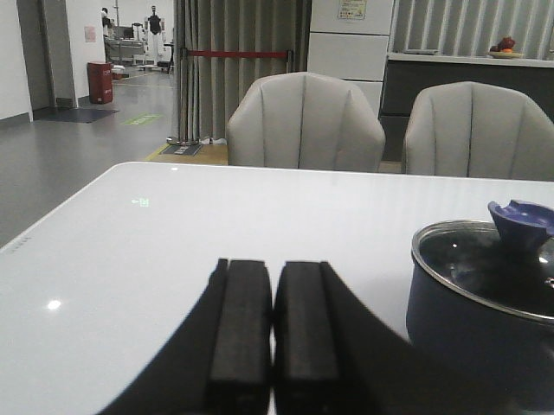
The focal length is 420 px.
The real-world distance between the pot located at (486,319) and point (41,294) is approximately 420 mm.
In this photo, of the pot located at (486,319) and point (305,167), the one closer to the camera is the pot located at (486,319).
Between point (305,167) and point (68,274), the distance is 1003 mm.
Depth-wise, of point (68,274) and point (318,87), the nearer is point (68,274).
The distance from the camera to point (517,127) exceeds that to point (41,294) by 867 mm.
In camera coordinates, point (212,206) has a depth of 698 mm.
